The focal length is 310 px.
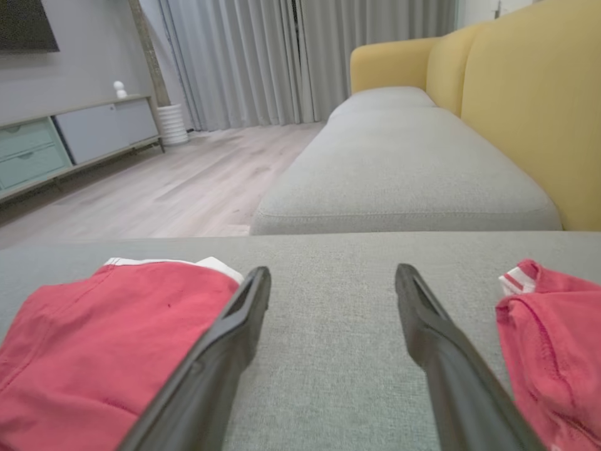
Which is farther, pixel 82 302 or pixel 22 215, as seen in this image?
pixel 22 215

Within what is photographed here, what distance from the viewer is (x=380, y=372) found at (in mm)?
186

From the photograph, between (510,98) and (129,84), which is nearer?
(510,98)

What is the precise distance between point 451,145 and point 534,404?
68.9cm

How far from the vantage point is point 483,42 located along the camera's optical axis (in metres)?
1.058

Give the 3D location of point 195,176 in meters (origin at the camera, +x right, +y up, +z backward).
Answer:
(-0.686, 0.317, -2.119)

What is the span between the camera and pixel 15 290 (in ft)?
1.177

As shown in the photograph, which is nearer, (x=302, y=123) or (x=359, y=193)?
(x=359, y=193)

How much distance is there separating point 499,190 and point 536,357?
43.4 cm

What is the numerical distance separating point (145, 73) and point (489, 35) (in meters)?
3.169

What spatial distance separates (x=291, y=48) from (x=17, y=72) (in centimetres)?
227.5

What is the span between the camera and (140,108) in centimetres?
270.5

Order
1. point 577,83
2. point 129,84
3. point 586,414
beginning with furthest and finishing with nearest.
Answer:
point 129,84 > point 577,83 > point 586,414

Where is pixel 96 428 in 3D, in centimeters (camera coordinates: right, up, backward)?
(-10.3, -10.2, -15.2)

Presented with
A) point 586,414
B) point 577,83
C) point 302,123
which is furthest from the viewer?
point 302,123

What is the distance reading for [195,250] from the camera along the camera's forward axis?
396 mm

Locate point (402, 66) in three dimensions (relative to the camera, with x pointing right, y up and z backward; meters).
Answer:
(0.776, 1.208, -2.376)

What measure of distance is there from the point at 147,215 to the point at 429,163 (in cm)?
142.0

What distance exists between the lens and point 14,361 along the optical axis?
7.66 inches

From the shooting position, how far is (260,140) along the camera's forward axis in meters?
2.984

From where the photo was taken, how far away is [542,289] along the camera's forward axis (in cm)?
19.5

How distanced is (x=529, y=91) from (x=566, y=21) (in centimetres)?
14.6

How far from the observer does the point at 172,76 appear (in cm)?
362.1
